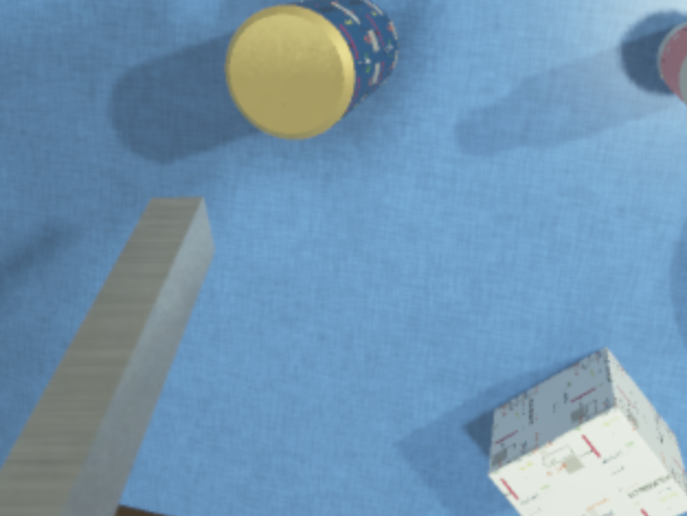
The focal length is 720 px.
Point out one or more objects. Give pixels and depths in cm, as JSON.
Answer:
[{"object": "box", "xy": [587, 460], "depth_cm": 44.5}, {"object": "can", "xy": [310, 62], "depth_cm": 33.9}]

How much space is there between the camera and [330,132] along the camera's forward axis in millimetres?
480

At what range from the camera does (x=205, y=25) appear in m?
0.47

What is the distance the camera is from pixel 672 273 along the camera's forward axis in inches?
18.01

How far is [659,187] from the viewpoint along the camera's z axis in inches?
17.25

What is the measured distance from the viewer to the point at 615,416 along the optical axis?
0.43 m
